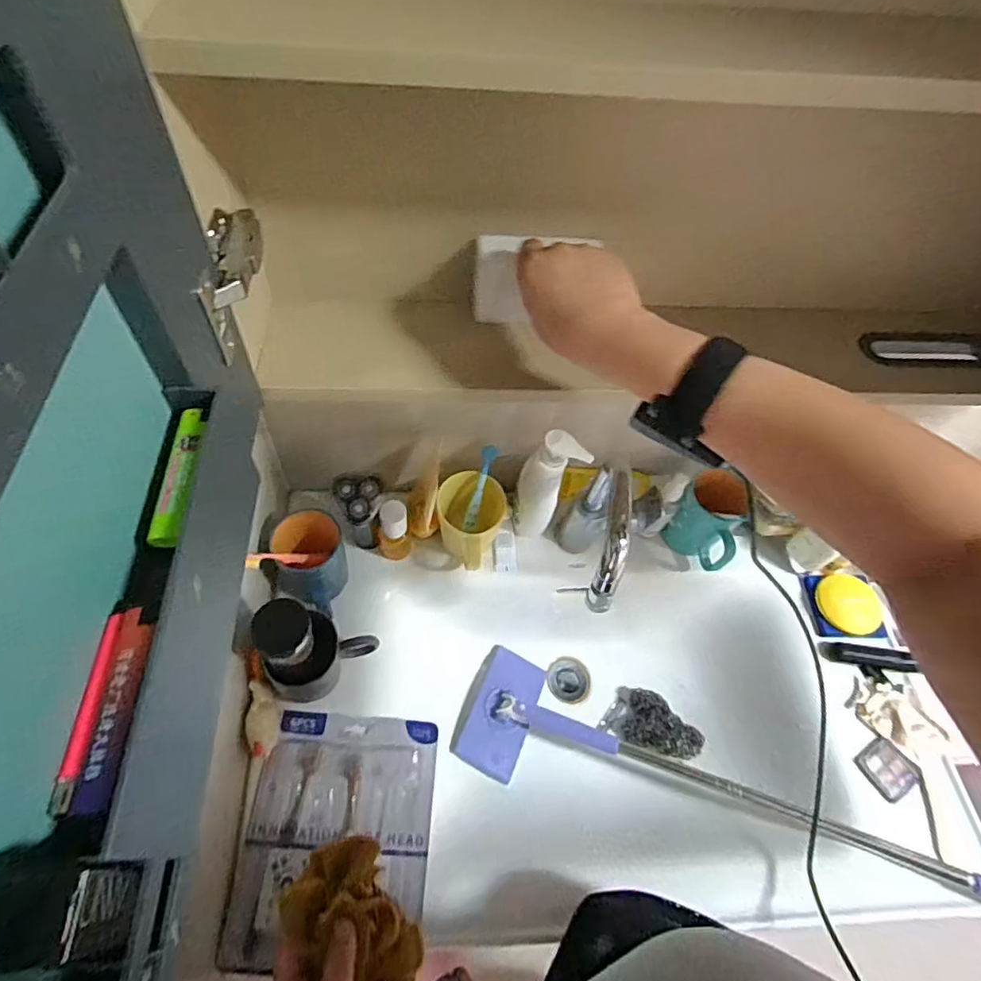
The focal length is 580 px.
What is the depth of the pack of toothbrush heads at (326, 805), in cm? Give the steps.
Endpoints: (434, 724), (221, 970)
True size ~ 33.0 cm
Size in the image = sqrt((434 - 221)**2 + (970 - 724)**2) = 325 px
Distance from the camera = focal length * true size / size in the image = 580 * 33.0 / 325 = 58.9 cm
